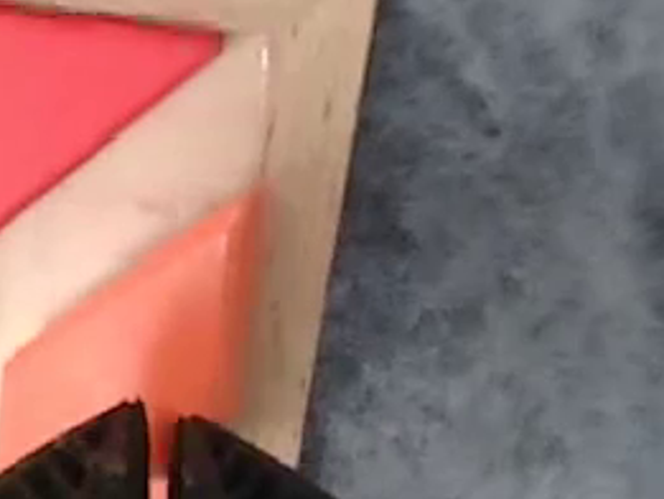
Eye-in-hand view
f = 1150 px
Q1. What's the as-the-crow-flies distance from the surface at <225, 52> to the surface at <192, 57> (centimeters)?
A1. 0.6 cm

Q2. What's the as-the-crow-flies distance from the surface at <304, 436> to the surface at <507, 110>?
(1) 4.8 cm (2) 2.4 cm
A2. 1

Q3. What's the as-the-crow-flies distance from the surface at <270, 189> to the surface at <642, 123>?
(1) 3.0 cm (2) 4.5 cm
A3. 2

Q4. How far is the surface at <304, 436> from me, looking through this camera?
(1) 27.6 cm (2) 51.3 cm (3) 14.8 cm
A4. 3

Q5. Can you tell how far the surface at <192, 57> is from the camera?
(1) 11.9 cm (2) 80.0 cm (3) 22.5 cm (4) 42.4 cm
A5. 1

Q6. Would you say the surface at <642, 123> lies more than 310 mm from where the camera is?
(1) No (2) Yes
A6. 1

